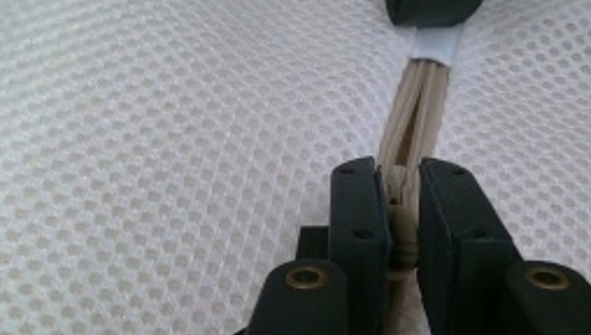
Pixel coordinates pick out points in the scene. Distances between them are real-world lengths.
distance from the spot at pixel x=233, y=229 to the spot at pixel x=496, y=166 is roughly 2.7 inches
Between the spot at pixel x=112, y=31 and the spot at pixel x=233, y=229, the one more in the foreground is the spot at pixel x=233, y=229.
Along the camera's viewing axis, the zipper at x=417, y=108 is 5.3 inches out.
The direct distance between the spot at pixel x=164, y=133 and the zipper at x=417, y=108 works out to 2.6 inches.
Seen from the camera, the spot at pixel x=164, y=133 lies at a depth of 5.2 inches.
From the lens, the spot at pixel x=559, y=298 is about 2.4 inches away.
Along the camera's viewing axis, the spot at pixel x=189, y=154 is 5.1 inches out.
